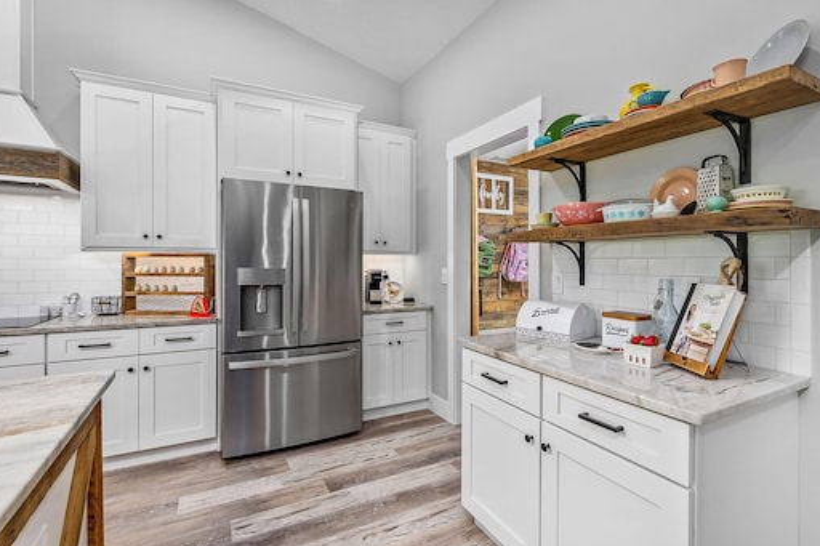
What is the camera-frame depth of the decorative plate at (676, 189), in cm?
168.2
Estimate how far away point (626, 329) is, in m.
1.74
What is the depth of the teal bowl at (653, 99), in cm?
156.3
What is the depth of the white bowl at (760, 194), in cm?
125.8
